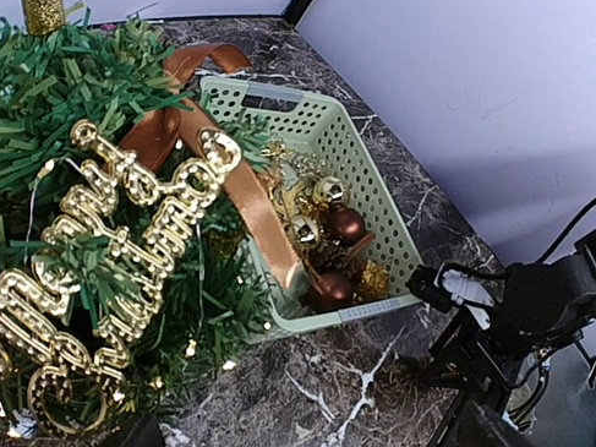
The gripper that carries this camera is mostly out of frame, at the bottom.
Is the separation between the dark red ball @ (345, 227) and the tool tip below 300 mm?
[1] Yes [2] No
2
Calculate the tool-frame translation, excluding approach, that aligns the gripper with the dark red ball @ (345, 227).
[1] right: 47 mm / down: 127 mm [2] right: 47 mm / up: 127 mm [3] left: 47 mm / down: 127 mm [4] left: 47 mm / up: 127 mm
1
